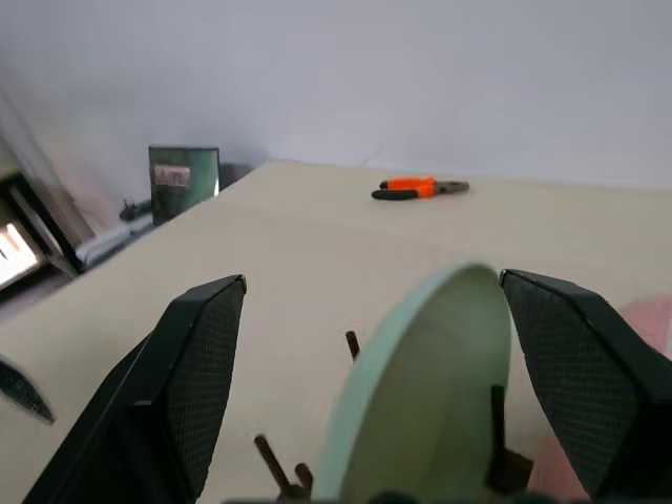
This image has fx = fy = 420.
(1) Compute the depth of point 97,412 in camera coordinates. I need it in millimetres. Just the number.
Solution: 59
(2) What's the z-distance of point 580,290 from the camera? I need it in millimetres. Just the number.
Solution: 81
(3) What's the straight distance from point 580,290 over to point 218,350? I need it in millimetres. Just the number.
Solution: 73
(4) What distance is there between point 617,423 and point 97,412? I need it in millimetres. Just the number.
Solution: 79
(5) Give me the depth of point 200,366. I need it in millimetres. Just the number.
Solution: 73
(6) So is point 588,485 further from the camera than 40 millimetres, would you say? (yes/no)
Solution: yes
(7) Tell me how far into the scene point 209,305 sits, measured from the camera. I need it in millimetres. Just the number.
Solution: 79
